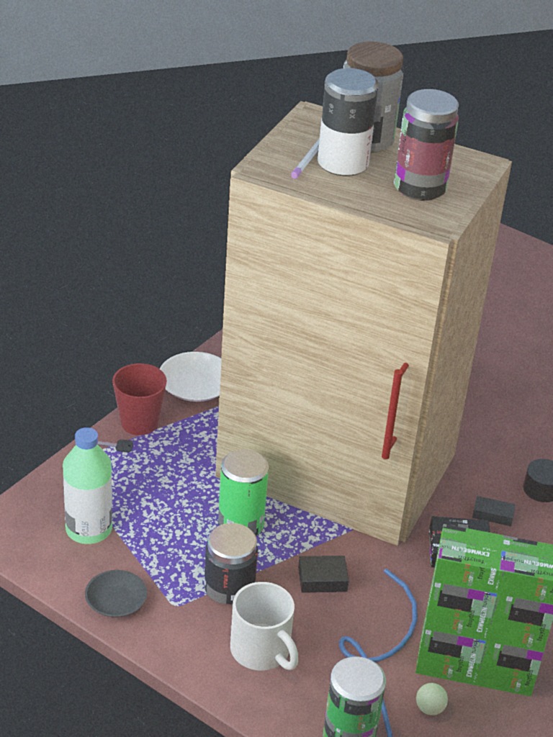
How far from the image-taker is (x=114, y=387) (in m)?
2.130

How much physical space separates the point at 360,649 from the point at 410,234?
22.03 inches

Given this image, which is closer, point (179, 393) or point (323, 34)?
point (179, 393)

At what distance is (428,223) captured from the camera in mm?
1733

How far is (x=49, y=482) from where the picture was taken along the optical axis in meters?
2.087

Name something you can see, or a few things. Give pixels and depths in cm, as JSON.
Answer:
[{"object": "pencil", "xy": [305, 160], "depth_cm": 181.1}]

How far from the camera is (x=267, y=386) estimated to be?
1.962m

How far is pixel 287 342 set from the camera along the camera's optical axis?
190.0cm

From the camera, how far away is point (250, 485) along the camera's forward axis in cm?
194.8

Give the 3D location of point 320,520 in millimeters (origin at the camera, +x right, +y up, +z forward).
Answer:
(63, -222, 2061)

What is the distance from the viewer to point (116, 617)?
1.896m

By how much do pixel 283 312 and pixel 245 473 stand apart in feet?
0.779

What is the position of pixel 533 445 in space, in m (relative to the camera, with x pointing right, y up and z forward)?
(0.403, -0.120, 2.220)

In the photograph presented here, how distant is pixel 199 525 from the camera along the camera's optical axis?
203.7cm

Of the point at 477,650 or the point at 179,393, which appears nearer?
the point at 477,650

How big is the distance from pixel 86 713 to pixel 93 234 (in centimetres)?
157.0

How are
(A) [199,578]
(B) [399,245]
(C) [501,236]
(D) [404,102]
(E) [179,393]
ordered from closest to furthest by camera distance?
(B) [399,245]
(A) [199,578]
(E) [179,393]
(C) [501,236]
(D) [404,102]

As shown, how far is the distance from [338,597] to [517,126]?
2.780m
